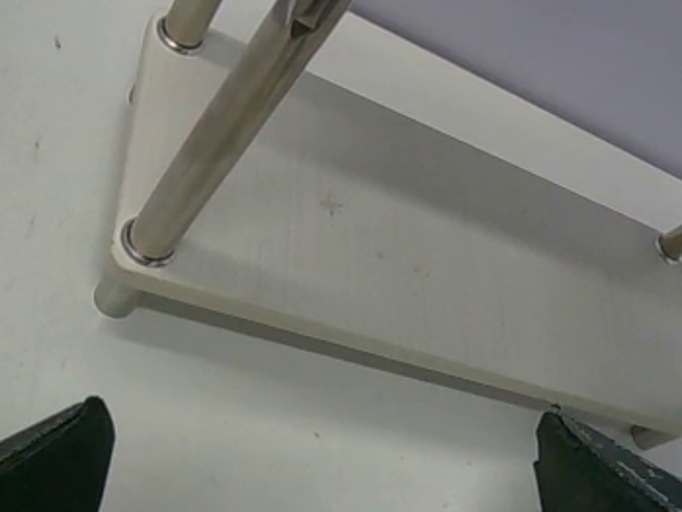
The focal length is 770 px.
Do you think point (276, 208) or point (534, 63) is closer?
point (276, 208)

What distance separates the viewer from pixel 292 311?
0.435m

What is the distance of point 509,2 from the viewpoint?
2.401ft

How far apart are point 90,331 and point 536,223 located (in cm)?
34.5

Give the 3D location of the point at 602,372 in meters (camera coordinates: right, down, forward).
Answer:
(0.194, 0.086, 0.557)

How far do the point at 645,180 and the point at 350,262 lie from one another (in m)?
0.529

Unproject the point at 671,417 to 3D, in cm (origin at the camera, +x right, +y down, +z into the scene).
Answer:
(25.4, 12.4, 57.4)

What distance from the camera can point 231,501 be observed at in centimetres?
42.9

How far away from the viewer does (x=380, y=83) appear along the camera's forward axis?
27.32 inches

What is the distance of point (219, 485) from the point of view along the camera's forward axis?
0.430m

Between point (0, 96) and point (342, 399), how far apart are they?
0.288 metres

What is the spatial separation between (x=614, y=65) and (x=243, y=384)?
544 mm

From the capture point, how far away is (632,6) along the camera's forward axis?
735mm

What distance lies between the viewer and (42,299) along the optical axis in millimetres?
432

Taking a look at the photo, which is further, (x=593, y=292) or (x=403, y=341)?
(x=593, y=292)

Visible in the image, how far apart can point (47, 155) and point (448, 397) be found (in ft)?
1.038

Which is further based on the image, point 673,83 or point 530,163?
point 673,83

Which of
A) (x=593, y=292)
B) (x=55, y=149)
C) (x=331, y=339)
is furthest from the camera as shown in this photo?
(x=593, y=292)

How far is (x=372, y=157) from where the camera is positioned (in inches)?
21.18

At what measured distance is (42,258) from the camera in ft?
1.458

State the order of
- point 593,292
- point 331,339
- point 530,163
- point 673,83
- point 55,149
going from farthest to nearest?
1. point 673,83
2. point 530,163
3. point 593,292
4. point 55,149
5. point 331,339

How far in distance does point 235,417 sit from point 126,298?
0.316 ft

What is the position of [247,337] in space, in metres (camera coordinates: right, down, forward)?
(-0.060, 0.053, 0.490)
